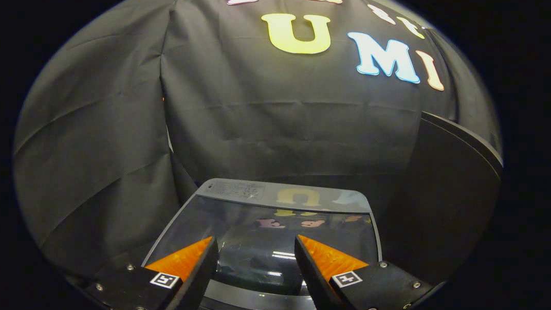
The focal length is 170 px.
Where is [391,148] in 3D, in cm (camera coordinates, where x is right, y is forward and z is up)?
(59.2, 71.1, 5.5)

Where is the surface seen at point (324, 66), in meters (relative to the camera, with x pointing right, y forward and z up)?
(0.229, 0.640, 0.462)

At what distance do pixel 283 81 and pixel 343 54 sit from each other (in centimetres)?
34.6

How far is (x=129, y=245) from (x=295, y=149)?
2.940ft

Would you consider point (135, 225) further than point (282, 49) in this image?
No

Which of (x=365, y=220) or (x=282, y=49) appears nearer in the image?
(x=365, y=220)

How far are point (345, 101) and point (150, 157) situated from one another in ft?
2.839

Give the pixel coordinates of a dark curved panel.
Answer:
[455,194]

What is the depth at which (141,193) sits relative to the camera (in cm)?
49.0

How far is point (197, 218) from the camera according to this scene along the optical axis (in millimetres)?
263

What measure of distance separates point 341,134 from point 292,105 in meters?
0.265

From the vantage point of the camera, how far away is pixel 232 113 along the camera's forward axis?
0.684 meters

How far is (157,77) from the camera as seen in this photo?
50.9 cm

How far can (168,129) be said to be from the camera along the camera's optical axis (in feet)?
2.098

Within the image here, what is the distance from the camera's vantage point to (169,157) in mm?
616

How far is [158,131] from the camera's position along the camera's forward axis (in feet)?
1.833

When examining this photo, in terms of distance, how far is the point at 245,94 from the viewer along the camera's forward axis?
2.205 ft

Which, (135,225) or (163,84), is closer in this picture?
(135,225)
